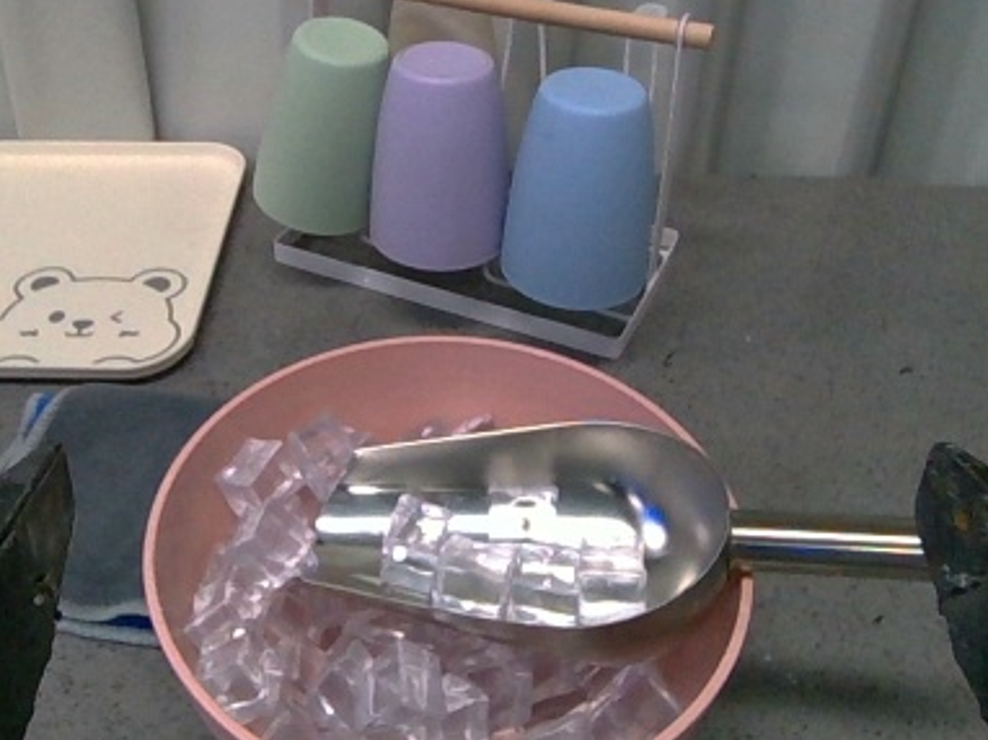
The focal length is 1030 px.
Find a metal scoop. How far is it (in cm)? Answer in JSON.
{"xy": [590, 482], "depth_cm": 35.9}
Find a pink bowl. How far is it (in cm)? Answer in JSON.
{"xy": [391, 386], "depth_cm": 43.1}
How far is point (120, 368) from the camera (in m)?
0.568
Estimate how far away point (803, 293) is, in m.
0.633
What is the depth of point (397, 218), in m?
0.555
